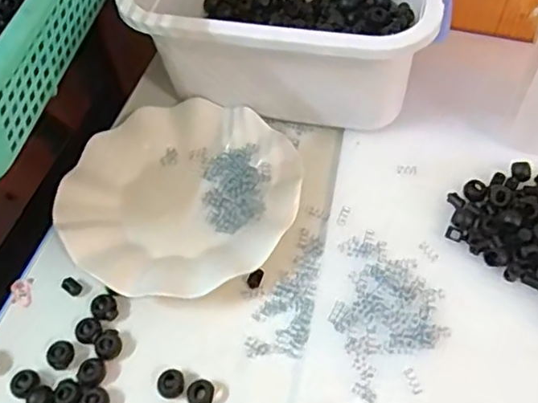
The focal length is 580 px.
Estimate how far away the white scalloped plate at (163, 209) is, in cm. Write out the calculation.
Endpoints: (54, 199), (300, 197)
True span: about 19.6 cm
Apparent span = sqrt((300 - 54)^2 + (199 - 197)^2) = 246 px
Depth = focal length * true span / apparent span = 580 * 19.6 / 246 = 46.2 cm
